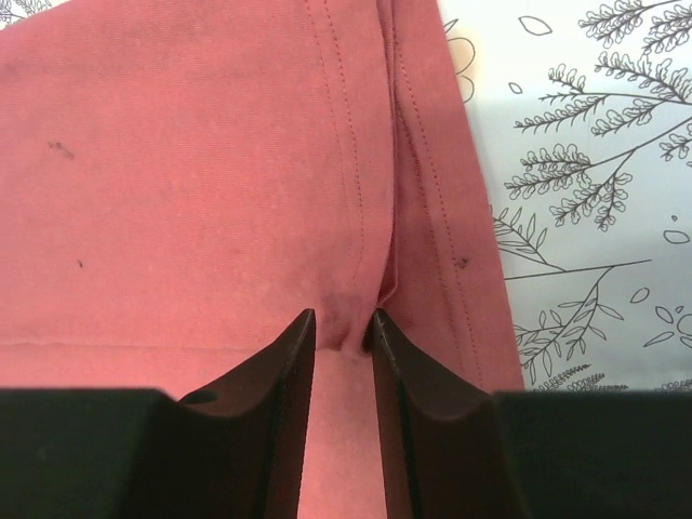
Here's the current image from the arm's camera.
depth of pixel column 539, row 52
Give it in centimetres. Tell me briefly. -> Looks like 12.6 centimetres.
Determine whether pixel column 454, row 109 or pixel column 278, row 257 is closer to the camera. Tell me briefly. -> Pixel column 454, row 109, I think.
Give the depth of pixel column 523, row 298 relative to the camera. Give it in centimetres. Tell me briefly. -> Its depth is about 14.6 centimetres.
